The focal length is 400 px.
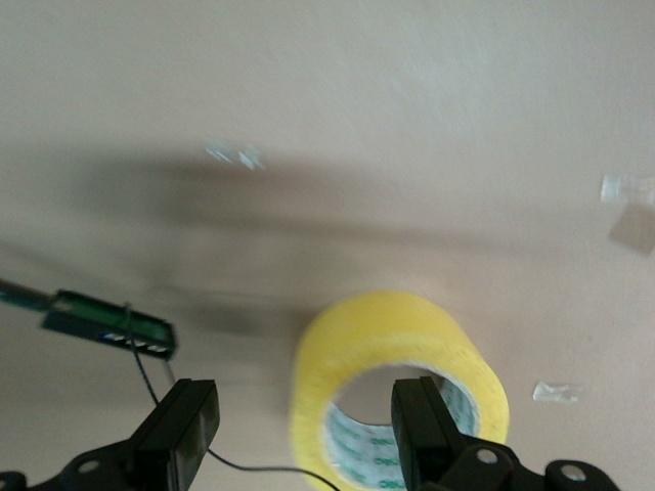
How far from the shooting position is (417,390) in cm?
13.1

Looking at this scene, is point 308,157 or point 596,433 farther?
point 596,433

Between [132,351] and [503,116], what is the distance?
0.747 ft

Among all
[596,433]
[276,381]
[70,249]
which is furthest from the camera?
[596,433]

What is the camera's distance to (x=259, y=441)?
0.829ft

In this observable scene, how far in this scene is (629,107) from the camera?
20.0 cm

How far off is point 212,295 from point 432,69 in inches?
6.45

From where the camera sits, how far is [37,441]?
0.25m

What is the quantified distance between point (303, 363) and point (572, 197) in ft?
0.55

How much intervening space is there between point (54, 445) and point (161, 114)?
0.22 metres

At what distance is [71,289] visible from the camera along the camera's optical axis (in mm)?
216

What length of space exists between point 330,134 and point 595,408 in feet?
0.80

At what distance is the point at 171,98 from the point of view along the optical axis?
18.9 centimetres

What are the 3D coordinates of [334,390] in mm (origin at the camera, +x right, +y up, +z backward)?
(2, -65, -183)

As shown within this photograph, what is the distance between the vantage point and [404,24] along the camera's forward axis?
184mm

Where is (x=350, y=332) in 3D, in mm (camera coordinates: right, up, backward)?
(9, -39, -188)

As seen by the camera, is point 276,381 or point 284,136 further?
point 276,381

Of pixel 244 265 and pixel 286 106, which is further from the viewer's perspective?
pixel 244 265

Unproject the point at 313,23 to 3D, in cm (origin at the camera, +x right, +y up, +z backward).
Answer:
(-0.8, 10.5, -18.2)

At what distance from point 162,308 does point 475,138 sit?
19.2 centimetres

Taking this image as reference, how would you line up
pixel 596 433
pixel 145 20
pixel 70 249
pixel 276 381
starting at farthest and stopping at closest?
pixel 596 433
pixel 276 381
pixel 70 249
pixel 145 20

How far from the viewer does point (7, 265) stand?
21.1cm

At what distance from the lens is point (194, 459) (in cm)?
11.7
